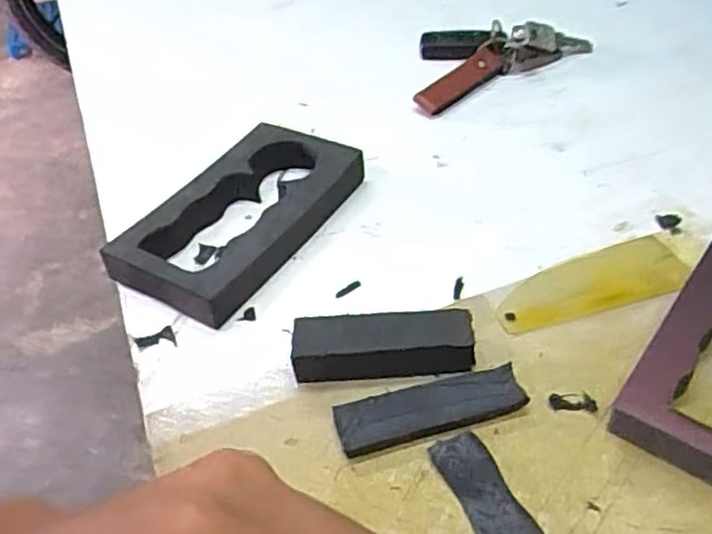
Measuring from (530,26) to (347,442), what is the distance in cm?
35.9

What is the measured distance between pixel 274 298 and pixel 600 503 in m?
0.187

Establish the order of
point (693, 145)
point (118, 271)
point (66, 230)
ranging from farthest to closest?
point (66, 230)
point (693, 145)
point (118, 271)

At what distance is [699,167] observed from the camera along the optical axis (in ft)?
1.333

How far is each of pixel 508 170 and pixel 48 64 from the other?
203.7 centimetres

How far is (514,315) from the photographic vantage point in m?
0.339

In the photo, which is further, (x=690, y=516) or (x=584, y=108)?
(x=584, y=108)

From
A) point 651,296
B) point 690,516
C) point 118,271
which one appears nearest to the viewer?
point 690,516

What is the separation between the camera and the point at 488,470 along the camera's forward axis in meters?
0.277

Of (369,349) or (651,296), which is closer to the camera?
(369,349)

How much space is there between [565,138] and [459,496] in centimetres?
25.9

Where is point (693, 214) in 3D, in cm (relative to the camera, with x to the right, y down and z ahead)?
(18.8, -2.9, 38.4)

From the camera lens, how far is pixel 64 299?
138.5 cm

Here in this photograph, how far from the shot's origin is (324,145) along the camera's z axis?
16.83 inches

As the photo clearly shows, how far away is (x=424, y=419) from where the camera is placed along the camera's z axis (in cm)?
29.3

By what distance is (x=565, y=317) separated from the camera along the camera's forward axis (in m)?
0.335

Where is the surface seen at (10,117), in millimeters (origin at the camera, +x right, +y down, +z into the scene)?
(-981, -425, 1957)

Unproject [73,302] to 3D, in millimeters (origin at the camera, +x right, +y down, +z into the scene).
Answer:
(-562, 71, 1373)

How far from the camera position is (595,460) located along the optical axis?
283 millimetres

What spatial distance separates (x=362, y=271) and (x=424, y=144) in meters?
0.122

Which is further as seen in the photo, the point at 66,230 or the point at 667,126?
the point at 66,230

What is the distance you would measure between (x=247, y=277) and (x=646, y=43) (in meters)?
0.356

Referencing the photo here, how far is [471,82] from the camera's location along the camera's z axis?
18.79 inches
